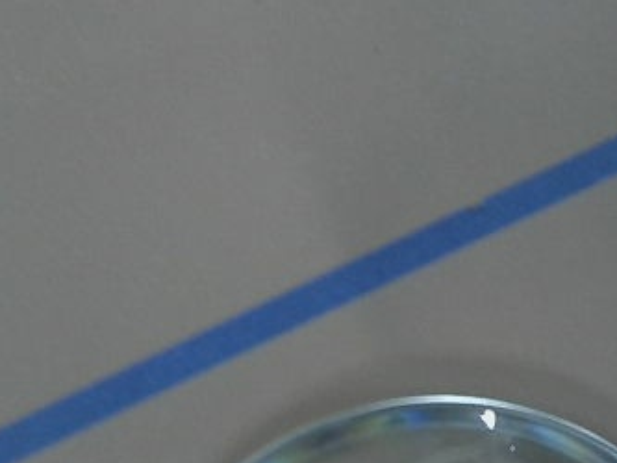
From the camera, how far is the spot at (45, 421), in centimetres?
Answer:
23.4 cm
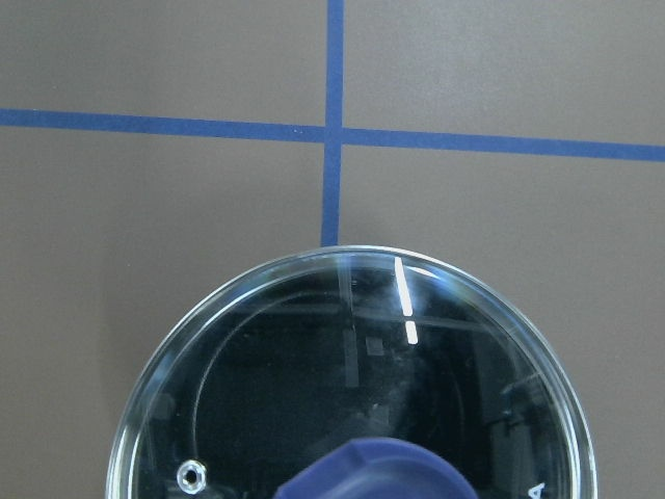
From the camera, how far is the spot at (439, 237), in centimetres?
Answer:
28.5 cm
